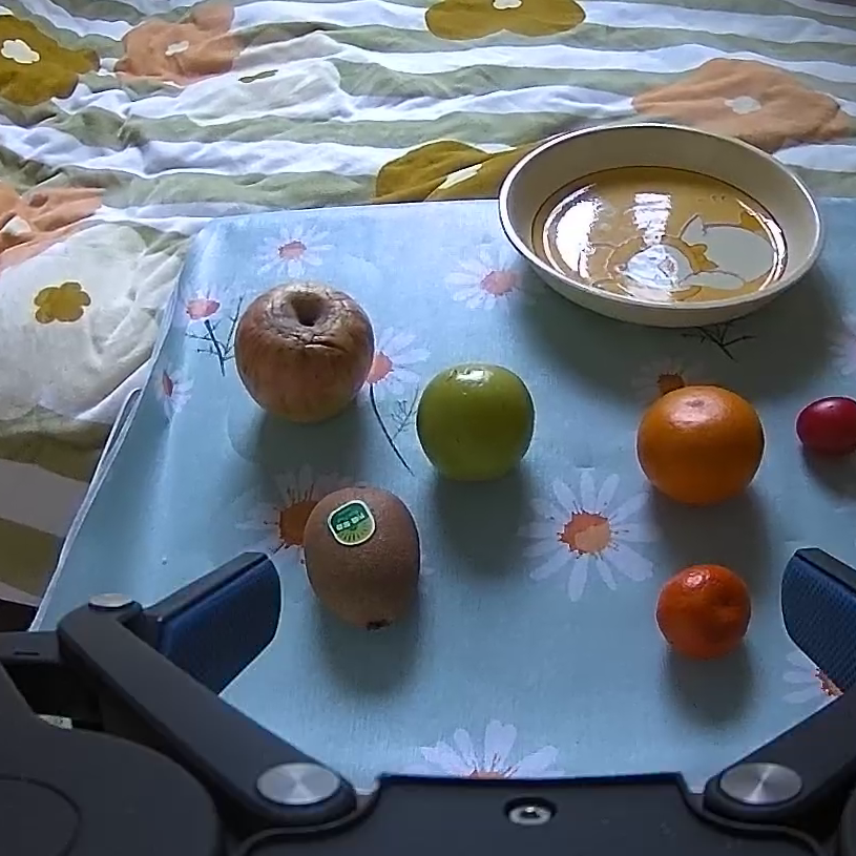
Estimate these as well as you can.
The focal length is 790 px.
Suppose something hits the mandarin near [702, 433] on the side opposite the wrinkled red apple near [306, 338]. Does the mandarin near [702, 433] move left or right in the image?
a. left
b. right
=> a.
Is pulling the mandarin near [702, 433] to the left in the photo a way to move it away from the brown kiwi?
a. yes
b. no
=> b.
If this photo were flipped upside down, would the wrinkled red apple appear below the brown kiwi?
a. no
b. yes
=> b.
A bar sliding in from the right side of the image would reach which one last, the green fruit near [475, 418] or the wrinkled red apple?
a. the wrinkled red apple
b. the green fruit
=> a.
